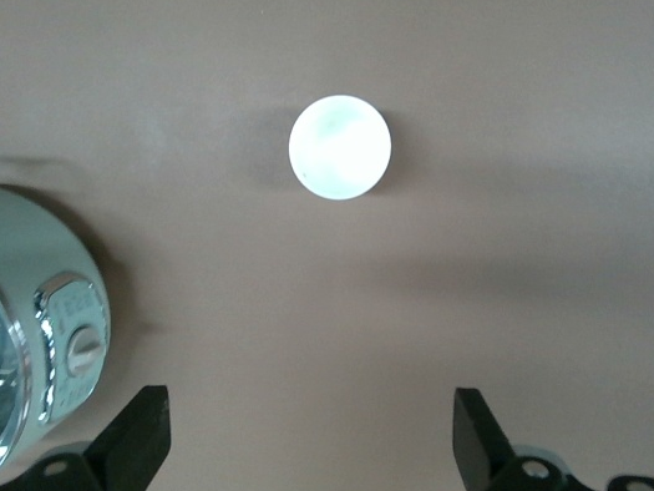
[request] Which is closer to where the photo was taken from, the round silver appliance seen at (14, 302) or the spot at (549, 334)?
[reply] the round silver appliance seen at (14, 302)
[request] What's the camera depth reading for the spot at (472, 262)? No need to be exact.
[reply] 46 cm
[request] Give me the depth of the spot at (551, 147). No need to be exact.
[reply] 43 cm
[request] From the camera, how far is the spot at (410, 45)? No need to be exact.
[reply] 42 cm
